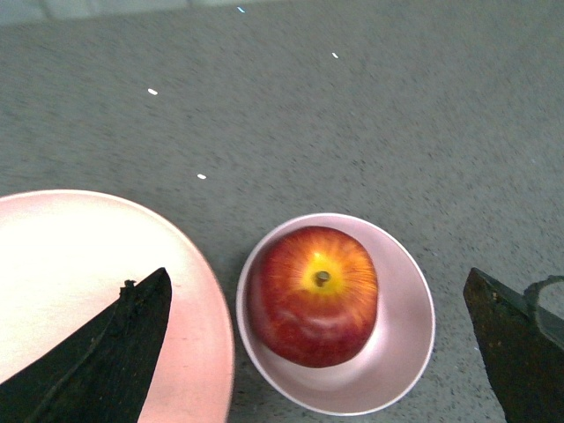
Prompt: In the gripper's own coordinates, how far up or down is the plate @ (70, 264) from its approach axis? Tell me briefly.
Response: Move 80 millimetres down.

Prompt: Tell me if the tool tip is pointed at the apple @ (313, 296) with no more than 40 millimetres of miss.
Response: no

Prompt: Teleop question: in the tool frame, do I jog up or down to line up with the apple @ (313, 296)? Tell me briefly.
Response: Go down.

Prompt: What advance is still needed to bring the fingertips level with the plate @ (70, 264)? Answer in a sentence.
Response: Projected onto the approach axis, the distance from the fingertips to the plate @ (70, 264) comes to 110 millimetres.

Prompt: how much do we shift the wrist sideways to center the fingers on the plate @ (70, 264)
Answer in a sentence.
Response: The left/right displacement of the plate @ (70, 264) relative to the tool tip is 153 millimetres to the left.

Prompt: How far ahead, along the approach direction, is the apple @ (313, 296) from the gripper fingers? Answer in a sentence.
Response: The forward distance from the fingertips along the approach axis to the apple @ (313, 296) is 58 millimetres.

